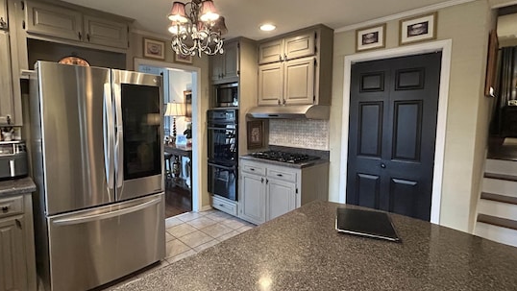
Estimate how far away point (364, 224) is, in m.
1.325
